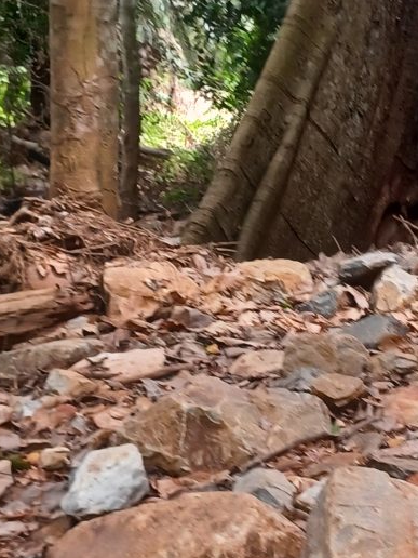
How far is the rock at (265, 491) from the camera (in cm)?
270.7
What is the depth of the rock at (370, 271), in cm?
457.4
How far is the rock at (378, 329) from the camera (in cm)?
397.1
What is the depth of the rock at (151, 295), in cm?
422.3
